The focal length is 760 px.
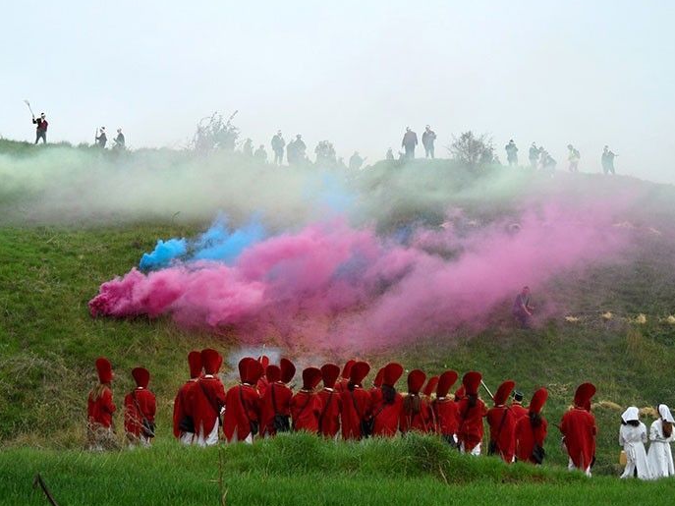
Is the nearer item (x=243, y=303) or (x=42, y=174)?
(x=243, y=303)

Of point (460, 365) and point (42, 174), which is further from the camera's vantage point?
point (42, 174)

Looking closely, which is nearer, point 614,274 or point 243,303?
point 243,303

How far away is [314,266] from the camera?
28.4 m

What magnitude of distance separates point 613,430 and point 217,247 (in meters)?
15.7

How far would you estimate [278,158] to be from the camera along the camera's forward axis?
1937 inches

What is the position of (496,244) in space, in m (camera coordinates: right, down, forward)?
(6.72, -0.37, 31.98)

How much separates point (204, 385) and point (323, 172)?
29.6 m

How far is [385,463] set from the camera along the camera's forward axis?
38.8 feet

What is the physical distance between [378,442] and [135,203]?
26.1m

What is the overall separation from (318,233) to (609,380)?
13.0 m

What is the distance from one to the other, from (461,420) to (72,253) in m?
17.5

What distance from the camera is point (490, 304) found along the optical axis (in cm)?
2786

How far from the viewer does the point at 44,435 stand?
56.5ft

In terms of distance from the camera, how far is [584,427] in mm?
15423

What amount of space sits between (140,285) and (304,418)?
11.0 meters

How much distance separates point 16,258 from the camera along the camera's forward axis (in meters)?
26.5

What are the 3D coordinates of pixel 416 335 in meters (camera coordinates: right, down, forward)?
(2.70, 2.83, 25.96)

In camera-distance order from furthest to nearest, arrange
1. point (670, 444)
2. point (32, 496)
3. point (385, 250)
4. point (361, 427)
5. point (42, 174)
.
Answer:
point (42, 174)
point (385, 250)
point (670, 444)
point (361, 427)
point (32, 496)

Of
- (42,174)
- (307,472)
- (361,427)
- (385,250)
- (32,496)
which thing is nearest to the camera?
(32,496)

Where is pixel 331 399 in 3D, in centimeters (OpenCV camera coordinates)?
(-12, 302, 1563)

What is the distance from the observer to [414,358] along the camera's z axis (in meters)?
24.4

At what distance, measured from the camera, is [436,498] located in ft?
31.1
